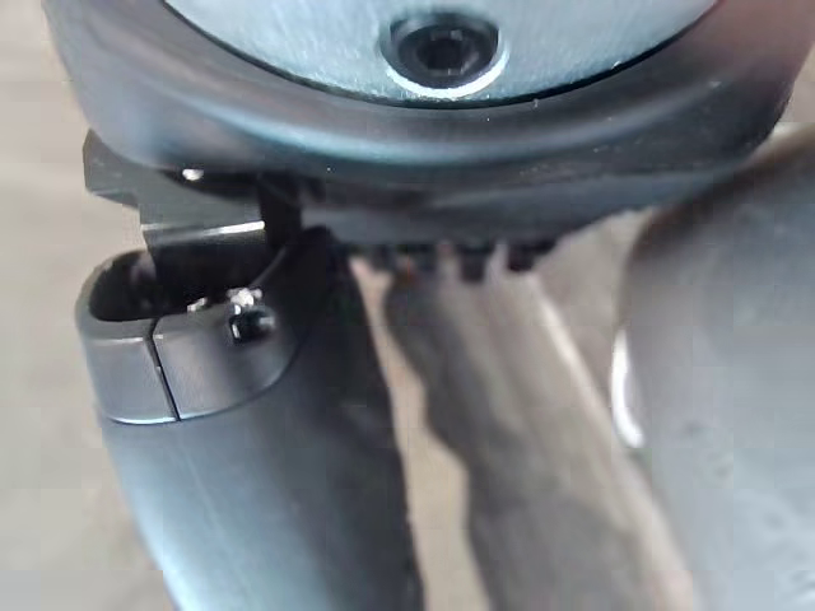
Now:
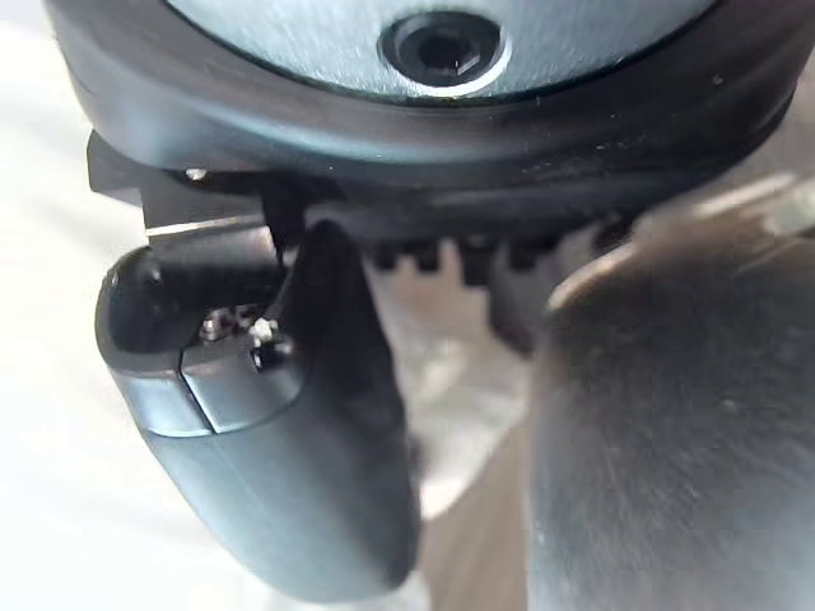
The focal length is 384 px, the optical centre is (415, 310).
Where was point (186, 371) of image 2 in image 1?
moved
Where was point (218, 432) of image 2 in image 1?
moved
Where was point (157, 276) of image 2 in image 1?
on the gripper
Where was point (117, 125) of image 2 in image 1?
on the gripper
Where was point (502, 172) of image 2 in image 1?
on the gripper
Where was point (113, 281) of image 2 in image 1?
on the gripper
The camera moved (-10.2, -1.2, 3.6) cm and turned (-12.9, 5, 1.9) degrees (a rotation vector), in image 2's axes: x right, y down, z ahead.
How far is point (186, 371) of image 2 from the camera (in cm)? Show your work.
Same point in image 1: it moved, so can't triangulate
Estimated depth ≈ 5.4 cm
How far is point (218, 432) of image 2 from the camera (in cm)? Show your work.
Same point in image 1: it moved, so can't triangulate
Estimated depth ≈ 5.8 cm
